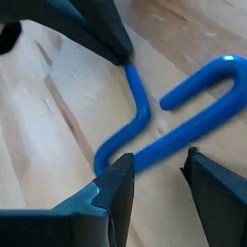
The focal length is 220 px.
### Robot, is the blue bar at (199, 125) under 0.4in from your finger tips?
no

